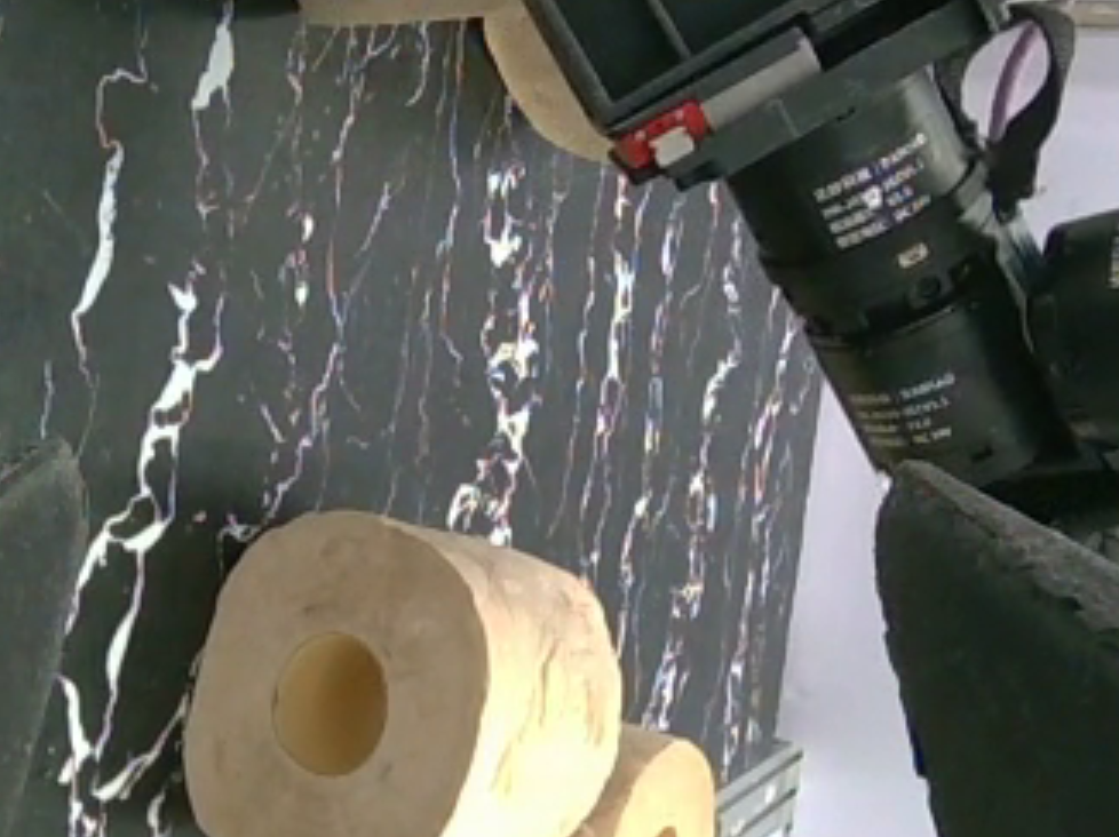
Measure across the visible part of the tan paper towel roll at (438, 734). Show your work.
Real size ≈ 13.8 cm
Endpoints: (200, 675), (606, 776)
Size in the image = sqrt((606 - 200)^2 + (776 - 675)^2) = 418 px
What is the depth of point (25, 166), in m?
0.346
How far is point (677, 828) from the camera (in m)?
0.521
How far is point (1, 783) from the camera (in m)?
0.128
